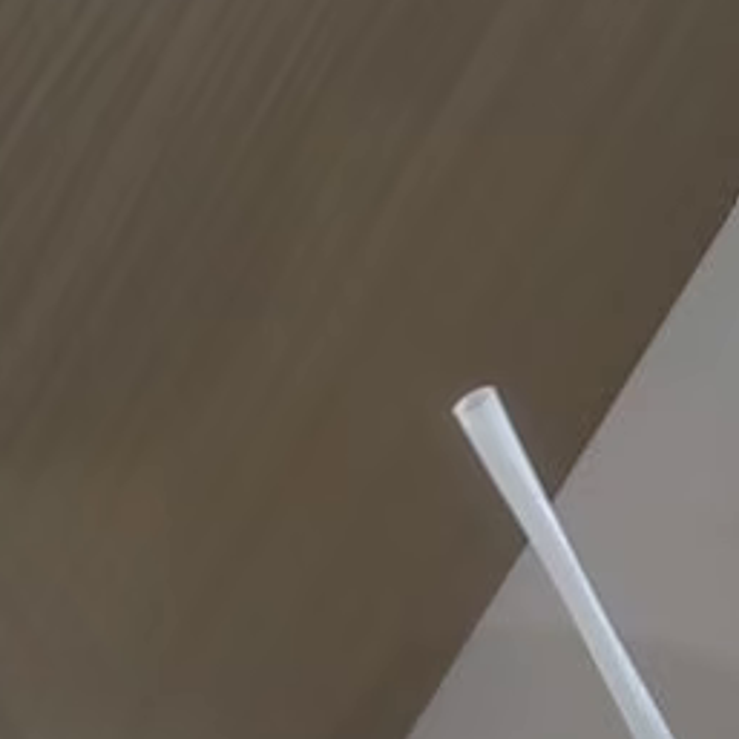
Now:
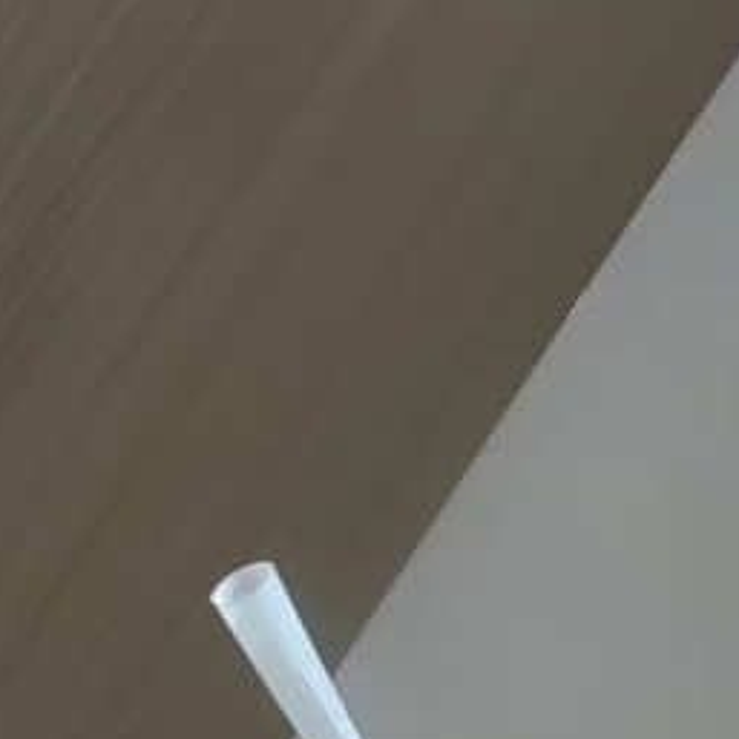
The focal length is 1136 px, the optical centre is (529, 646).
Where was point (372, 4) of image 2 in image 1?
out of view
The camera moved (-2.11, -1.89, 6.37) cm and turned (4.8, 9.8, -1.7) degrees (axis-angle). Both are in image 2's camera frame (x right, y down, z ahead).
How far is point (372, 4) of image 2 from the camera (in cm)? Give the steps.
In image 1: out of view, so can't triangulate
Depth by eye ≈ 40.0 cm
